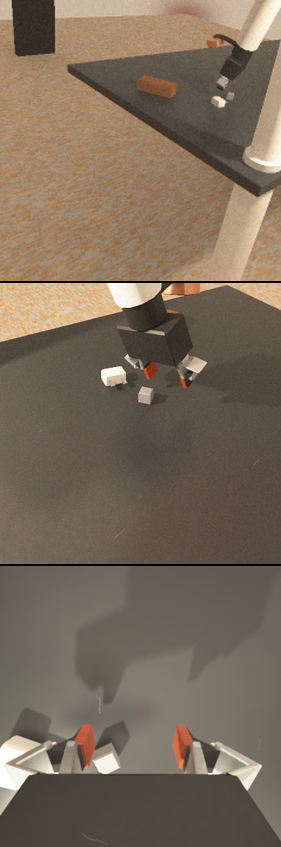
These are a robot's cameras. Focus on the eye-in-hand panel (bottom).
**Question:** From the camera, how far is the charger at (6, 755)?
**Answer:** about 0.12 meters

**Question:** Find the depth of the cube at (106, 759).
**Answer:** about 0.14 meters

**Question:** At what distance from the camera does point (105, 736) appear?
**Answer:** about 0.16 meters

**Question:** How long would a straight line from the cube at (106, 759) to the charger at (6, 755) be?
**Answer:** about 0.08 meters

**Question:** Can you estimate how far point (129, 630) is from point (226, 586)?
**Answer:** about 0.11 meters

